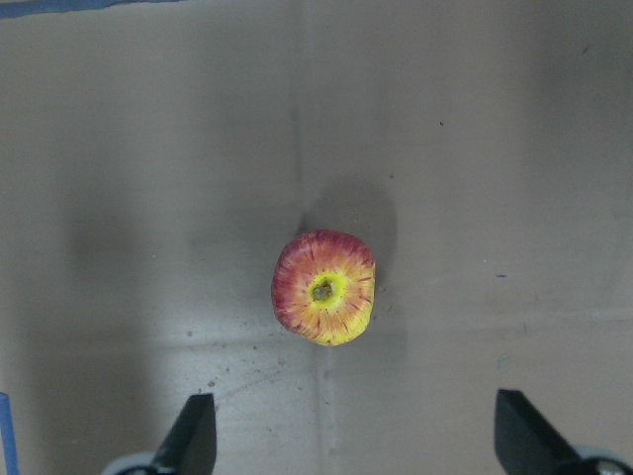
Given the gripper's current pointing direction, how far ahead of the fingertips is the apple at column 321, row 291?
10.4 cm.

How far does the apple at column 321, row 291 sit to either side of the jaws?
Close to 1.1 cm to the left.

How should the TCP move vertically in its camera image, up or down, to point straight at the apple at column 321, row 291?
Looks like up.

